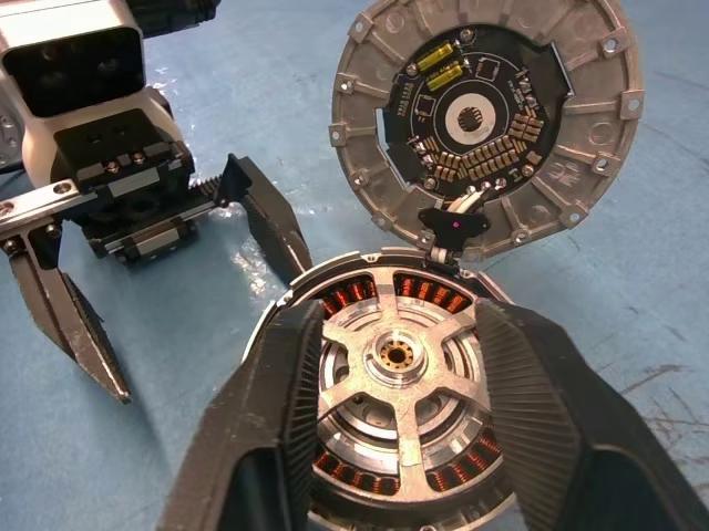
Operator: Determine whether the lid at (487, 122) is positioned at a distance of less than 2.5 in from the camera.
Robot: no
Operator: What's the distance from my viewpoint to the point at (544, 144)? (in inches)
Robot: 5.0 in
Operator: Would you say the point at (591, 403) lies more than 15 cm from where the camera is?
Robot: no
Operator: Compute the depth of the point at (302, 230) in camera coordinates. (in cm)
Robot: 21.3 cm
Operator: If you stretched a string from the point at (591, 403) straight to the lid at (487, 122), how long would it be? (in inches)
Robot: 3.6 in
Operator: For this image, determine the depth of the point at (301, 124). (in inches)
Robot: 10.8 in
